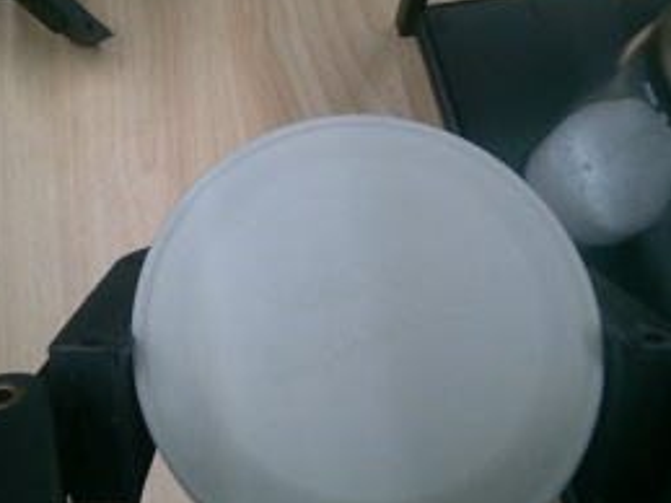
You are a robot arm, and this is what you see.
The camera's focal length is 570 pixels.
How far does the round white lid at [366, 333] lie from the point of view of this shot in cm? Roughly 7.5cm
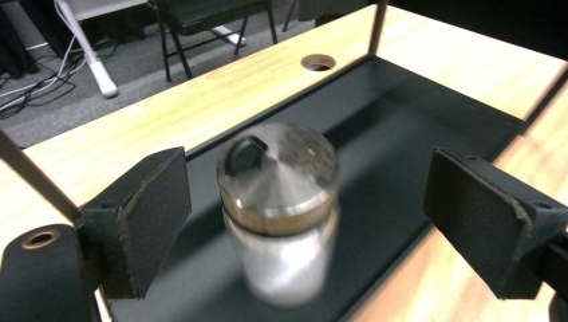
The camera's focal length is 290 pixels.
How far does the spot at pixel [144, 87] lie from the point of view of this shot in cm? Roughly 148.0cm
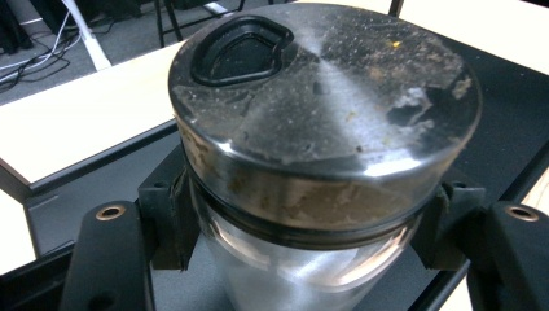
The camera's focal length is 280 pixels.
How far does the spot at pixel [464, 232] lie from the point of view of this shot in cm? Roughly 7.7cm
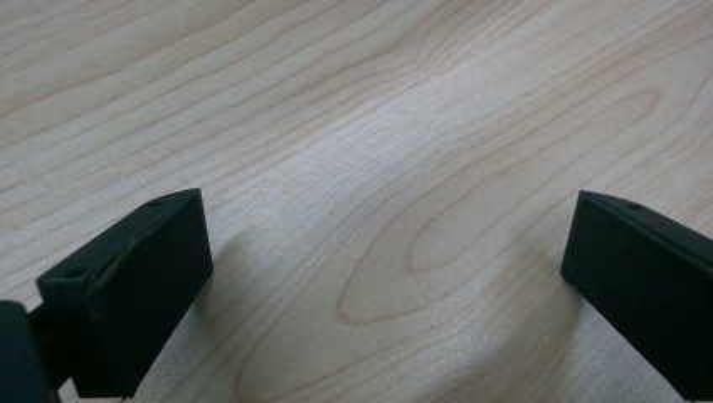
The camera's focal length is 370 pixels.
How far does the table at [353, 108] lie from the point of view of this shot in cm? Roughly 13.9cm
